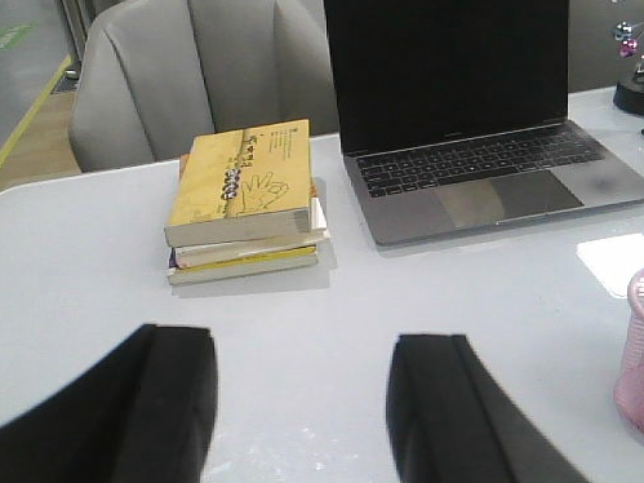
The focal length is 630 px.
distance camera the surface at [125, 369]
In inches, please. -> About 3.8 inches from the camera.
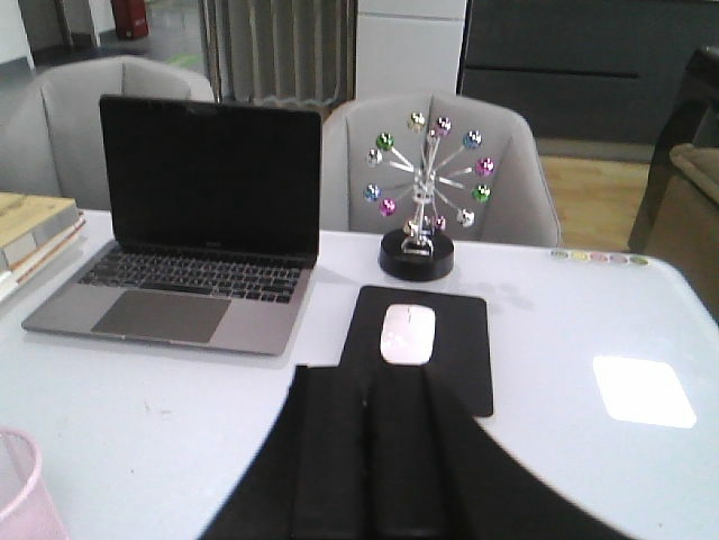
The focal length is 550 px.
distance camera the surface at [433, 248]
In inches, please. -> About 29.9 inches from the camera.
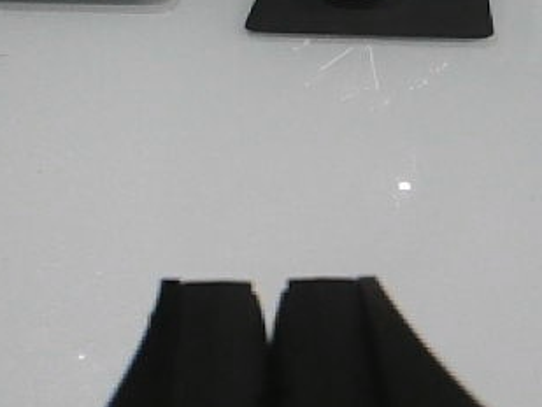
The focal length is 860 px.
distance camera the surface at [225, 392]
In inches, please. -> About 3.7 inches from the camera.
